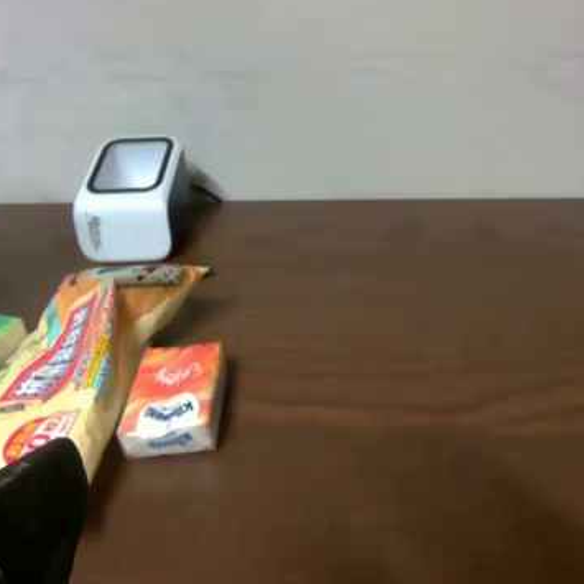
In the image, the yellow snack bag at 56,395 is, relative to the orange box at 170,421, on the left.
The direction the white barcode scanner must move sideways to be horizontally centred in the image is right.
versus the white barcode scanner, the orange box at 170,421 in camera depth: closer
